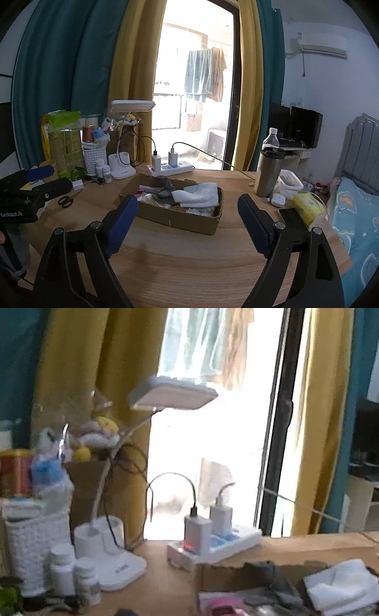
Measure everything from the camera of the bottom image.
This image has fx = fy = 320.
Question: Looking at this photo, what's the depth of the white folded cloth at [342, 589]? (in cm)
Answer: 34.2

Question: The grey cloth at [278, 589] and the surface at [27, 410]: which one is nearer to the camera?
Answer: grey cloth at [278, 589]

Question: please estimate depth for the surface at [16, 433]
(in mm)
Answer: 552

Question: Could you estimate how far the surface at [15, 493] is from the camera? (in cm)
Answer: 37.9

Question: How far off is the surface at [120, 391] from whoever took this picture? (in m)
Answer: 0.637

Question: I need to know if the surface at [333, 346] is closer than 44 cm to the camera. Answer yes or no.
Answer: No

